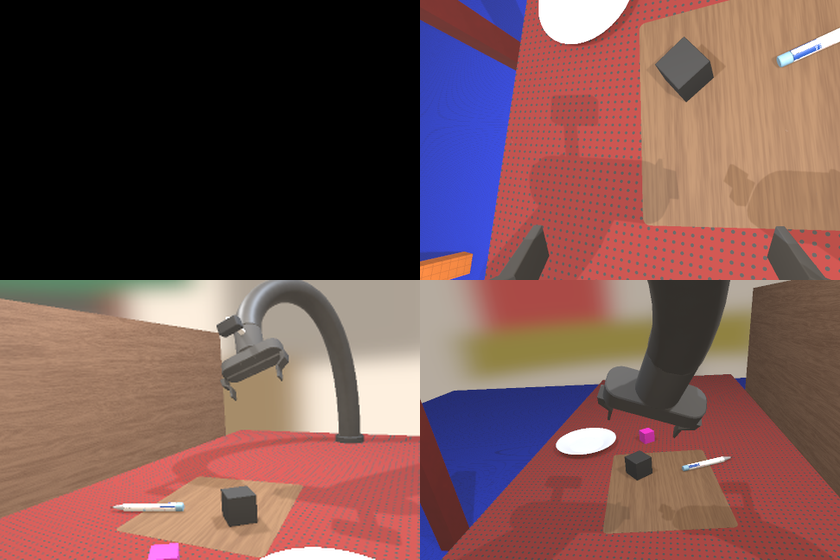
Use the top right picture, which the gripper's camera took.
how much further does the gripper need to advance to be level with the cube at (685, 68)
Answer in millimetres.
Roughly 226 millimetres
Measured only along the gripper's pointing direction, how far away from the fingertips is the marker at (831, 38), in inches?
Roughly 8.7 inches
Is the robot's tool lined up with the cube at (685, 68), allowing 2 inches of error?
No
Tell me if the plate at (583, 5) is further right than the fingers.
No
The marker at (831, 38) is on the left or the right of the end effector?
Right
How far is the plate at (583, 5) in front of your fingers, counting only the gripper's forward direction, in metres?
Roughly 0.409 metres
